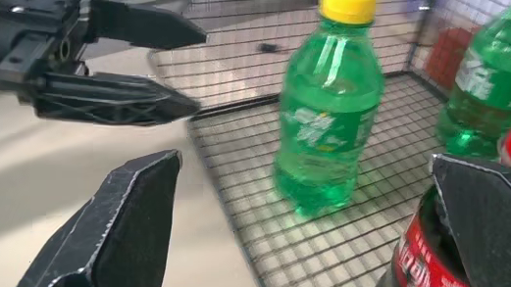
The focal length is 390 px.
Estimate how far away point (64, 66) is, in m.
0.205
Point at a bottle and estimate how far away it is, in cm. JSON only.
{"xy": [332, 91], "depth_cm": 21.8}
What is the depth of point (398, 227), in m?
0.276
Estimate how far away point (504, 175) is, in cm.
7.7
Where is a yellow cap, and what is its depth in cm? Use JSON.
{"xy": [347, 1], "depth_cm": 20.1}
